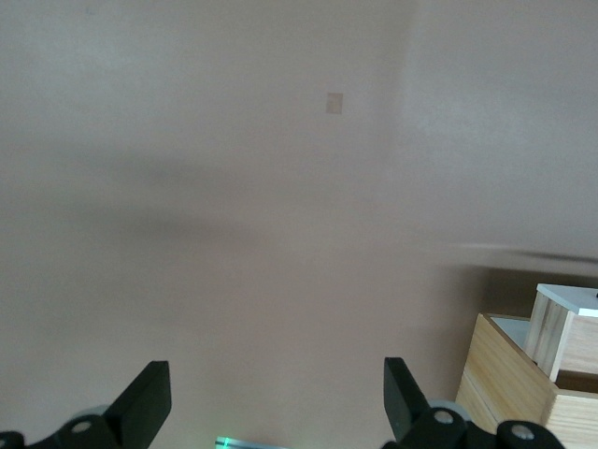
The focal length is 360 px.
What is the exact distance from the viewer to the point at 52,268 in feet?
2.031

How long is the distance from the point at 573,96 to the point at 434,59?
21.3cm

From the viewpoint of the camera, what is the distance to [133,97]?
544 millimetres

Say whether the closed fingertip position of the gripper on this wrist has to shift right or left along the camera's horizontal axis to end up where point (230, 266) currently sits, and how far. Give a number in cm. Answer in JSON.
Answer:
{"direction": "left", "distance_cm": 11.0}

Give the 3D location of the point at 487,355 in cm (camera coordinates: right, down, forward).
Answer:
(29.9, 20.5, 57.9)

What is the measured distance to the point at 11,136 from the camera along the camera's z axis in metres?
0.564

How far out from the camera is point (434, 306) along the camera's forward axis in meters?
0.618

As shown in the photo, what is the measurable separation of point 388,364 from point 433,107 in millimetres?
485

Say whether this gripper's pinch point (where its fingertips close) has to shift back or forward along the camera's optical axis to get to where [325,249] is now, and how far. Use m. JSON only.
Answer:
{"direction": "forward", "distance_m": 0.432}

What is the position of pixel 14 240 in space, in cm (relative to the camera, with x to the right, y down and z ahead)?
(-48.7, 2.1, 60.8)

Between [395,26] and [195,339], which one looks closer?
[395,26]

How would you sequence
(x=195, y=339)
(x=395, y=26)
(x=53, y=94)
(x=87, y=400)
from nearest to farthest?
(x=395, y=26)
(x=53, y=94)
(x=195, y=339)
(x=87, y=400)

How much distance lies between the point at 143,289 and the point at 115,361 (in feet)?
0.529

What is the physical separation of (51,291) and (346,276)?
515 mm

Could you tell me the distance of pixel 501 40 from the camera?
511mm

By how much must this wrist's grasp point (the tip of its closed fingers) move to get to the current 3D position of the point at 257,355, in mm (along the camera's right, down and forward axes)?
(-70, 167, 487)

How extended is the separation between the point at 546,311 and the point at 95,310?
70.8 cm

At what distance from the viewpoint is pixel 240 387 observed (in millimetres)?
669

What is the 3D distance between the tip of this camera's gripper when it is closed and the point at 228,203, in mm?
443

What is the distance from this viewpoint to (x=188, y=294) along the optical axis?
0.624 m

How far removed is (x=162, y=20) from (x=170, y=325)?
0.490 meters

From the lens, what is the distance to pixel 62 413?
0.697m

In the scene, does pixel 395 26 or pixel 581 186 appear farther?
pixel 581 186

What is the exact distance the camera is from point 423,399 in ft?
0.380

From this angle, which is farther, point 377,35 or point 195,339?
point 195,339

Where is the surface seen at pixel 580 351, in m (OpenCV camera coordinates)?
(0.381, 0.167, 0.490)

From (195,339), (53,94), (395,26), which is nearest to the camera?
(395,26)
